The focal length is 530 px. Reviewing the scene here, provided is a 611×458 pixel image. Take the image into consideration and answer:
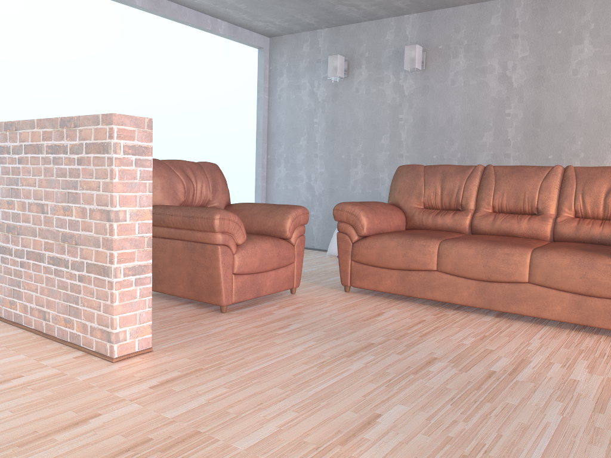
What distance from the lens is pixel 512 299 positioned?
3142 millimetres

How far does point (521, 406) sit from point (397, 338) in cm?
87

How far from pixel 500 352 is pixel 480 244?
0.87 meters

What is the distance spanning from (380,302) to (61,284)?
1996 millimetres

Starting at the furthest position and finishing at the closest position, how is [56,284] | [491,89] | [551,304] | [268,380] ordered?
1. [491,89]
2. [551,304]
3. [56,284]
4. [268,380]

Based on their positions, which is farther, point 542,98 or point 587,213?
point 542,98

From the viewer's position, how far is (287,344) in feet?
8.52

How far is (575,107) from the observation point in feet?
14.6

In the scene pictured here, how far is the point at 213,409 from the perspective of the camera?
1.85m

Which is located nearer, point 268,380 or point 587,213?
point 268,380

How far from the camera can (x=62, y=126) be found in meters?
2.40

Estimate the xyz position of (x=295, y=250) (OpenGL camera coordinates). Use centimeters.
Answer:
(-7, -15, -364)

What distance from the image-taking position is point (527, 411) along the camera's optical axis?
1.91 meters

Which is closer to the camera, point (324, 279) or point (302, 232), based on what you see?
point (302, 232)

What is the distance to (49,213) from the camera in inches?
98.6

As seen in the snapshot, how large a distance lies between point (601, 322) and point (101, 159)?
268 centimetres

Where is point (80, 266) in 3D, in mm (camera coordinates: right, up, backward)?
(-1014, -171, -2382)

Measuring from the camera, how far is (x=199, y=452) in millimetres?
1558

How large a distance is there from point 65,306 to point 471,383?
1841mm

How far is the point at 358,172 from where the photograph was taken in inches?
224

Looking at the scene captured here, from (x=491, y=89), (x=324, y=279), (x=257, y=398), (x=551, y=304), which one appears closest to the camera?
(x=257, y=398)

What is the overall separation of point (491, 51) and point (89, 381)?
14.3 feet

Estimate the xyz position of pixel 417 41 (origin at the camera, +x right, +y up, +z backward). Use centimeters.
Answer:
(108, 181, -510)
